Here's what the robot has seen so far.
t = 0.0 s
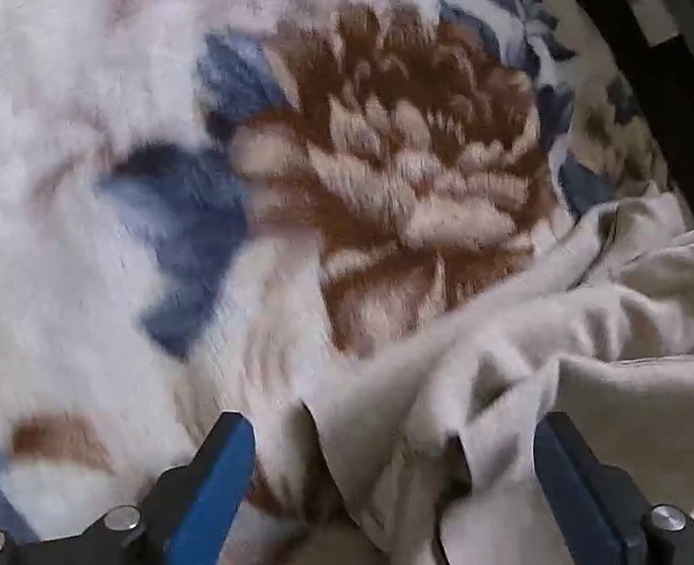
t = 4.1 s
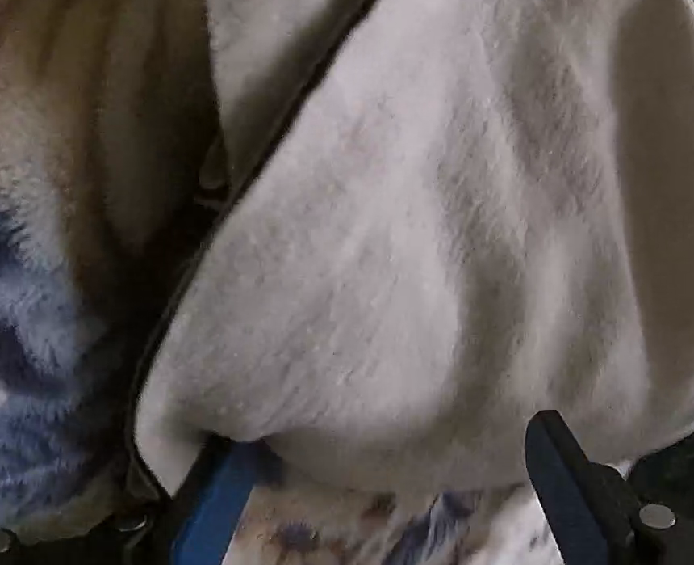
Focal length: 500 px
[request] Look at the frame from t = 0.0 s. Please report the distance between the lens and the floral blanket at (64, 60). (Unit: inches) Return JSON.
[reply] {"estimate_in": 5.0}
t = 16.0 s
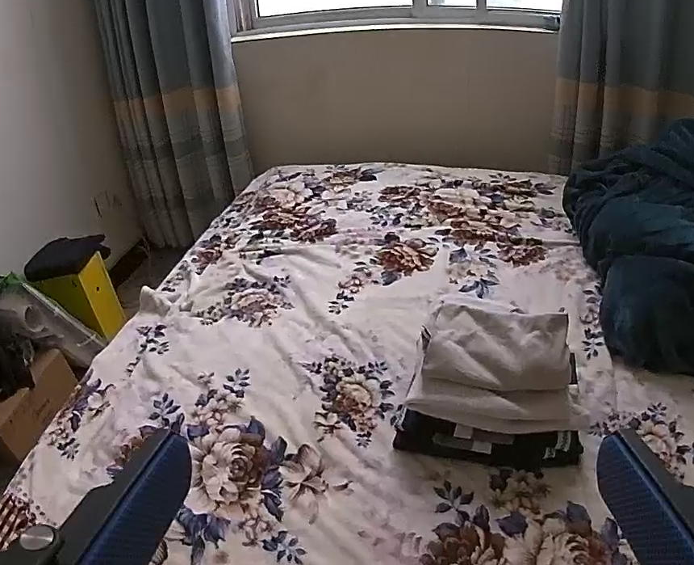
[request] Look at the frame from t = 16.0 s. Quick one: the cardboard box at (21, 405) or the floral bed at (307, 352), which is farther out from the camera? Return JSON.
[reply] {"estimate": "cardboard box"}
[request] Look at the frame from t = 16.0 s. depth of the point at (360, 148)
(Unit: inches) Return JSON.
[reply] {"estimate_in": 75.7}
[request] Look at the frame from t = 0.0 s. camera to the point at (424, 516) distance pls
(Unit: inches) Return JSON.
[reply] {"estimate_in": 5.4}
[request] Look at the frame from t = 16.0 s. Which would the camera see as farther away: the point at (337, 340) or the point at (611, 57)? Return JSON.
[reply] {"estimate": "point at (611, 57)"}
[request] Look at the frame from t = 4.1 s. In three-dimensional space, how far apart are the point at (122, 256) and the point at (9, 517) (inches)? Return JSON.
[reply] {"estimate_in": 2.3}
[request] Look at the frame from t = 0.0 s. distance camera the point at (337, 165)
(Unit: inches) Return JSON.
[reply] {"estimate_in": 6.7}
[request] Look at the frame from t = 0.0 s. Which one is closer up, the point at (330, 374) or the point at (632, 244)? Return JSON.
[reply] {"estimate": "point at (330, 374)"}
